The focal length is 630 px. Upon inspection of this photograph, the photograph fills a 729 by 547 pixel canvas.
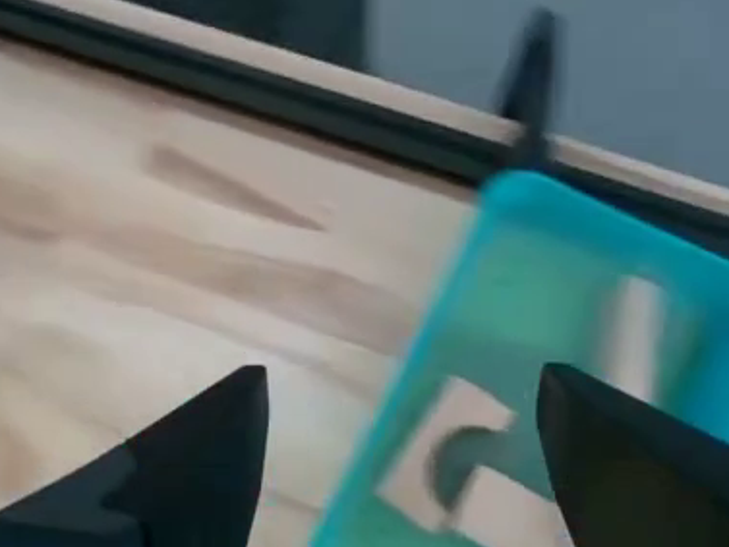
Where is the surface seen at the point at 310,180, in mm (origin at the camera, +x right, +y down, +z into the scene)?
(-29, -49, 333)

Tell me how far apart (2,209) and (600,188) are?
0.310 m

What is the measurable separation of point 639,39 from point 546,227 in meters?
1.244

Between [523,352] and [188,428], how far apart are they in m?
0.249

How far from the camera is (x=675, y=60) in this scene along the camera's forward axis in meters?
1.329

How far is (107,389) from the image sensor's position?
11.90 inches

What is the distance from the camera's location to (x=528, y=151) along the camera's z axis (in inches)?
11.93

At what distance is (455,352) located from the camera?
1.004 feet

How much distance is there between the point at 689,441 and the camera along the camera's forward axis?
75 mm

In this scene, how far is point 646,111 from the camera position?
1.293 metres

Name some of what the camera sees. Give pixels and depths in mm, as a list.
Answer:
- teal tray [592, 302]: 311 mm

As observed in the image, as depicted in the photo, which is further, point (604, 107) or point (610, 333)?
point (604, 107)

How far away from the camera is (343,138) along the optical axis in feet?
1.095

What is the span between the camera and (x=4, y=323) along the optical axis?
0.311 meters

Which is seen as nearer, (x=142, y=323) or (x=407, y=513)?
(x=407, y=513)

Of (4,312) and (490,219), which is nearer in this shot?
(490,219)

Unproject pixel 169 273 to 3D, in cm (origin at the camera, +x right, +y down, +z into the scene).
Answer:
(-10.0, 0.0, 31.9)

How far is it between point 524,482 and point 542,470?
10 mm
